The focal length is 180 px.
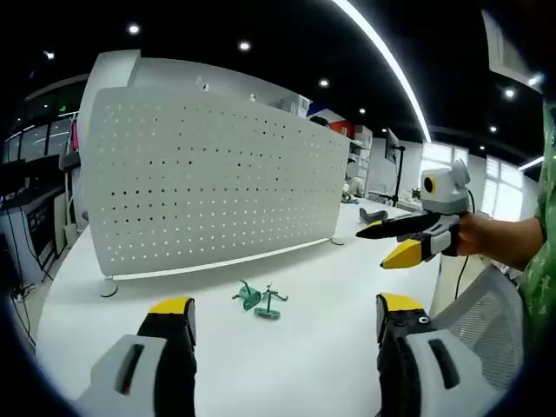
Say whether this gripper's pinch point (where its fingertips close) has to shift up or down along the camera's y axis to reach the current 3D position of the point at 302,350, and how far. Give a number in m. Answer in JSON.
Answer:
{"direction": "down", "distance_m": 0.146}

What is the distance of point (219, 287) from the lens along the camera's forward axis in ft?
1.068

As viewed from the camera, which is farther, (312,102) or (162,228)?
(312,102)

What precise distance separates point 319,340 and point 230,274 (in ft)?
0.753

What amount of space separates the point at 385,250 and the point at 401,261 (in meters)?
0.512

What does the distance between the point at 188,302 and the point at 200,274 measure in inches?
11.73

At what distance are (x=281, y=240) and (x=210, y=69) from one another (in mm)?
3020

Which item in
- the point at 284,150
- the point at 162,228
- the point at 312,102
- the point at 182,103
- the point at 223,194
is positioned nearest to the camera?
the point at 182,103

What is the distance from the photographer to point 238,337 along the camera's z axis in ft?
0.714

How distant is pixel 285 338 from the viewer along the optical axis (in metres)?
0.228

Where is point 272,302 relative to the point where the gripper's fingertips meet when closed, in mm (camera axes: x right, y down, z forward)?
(-16, 114, 184)

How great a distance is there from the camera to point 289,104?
2.638 metres

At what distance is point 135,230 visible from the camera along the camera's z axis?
0.852 ft

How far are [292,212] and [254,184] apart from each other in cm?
14.4

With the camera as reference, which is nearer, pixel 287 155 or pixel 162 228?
pixel 162 228

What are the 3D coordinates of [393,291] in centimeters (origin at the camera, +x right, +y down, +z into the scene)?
(26.4, 18.8, 35.3)

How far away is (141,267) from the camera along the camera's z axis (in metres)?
0.278

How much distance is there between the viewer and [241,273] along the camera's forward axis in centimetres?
38.6

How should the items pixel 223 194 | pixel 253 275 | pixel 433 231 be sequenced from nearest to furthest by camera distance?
1. pixel 433 231
2. pixel 223 194
3. pixel 253 275

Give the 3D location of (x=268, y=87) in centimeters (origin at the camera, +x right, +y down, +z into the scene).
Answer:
(-25.5, -230.5, 280.1)

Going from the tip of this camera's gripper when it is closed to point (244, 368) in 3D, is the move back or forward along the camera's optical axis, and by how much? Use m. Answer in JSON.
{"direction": "forward", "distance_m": 0.042}

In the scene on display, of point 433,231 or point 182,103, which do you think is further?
point 182,103

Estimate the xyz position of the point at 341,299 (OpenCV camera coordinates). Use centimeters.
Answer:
(12.1, 17.7, 33.2)

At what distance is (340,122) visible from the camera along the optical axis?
4.229 meters

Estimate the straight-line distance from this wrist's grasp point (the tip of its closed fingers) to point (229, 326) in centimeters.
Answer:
18.5

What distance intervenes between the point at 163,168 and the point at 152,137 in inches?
2.46

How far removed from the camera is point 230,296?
12.01 inches
